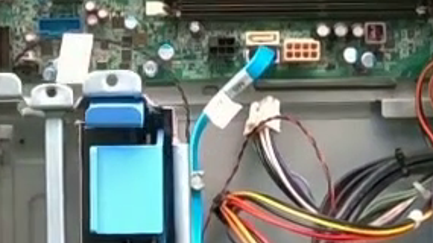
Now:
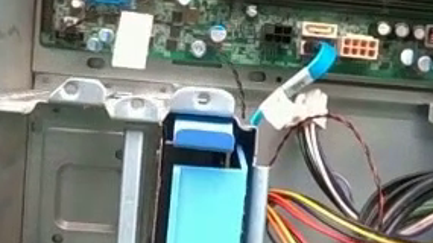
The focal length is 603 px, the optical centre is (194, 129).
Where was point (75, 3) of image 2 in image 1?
[28, 38]
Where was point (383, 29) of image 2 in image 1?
[323, 31]
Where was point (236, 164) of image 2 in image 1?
[153, 142]
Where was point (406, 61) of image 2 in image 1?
[349, 59]
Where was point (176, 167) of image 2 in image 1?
[93, 148]
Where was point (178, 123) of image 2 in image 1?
[92, 106]
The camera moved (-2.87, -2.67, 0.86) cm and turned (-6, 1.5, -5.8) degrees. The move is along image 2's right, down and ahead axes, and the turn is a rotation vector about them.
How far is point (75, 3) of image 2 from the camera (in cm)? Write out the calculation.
Same point in image 1: (28, 38)
Lens distortion: small
With the camera's turn undone = (28, 38) rotated by (6, -1.5, 5.8) degrees = (20, -47)
Parallax in x = 20 - 75 = -55 px
Pixels from centre = 20 - 194 = -174 px
Depth = (focal length * move right - pixels from centre * move ahead) / parallax = (603 * (-2.87) - (-174) * 0.86) / (-55) = (-1730.61 - (-149.64)) / (-55) = -1580.97 / (-55) = 28.7 cm
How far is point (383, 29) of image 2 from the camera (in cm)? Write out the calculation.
Same point in image 1: (323, 31)
Lens distortion: small
With the camera's turn undone = (323, 31) rotated by (6, -1.5, 5.8) degrees = (322, -21)
Parallax in x = 322 - 383 = -61 px
Pixels from centre = 322 - 194 = 128 px
Depth = (focal length * move right - pixels from centre * move ahead) / parallax = (603 * (-2.87) - 128 * 0.86) / (-61) = (-1730.61 - 110.08) / (-61) = -1840.69 / (-61) = 30.2 cm
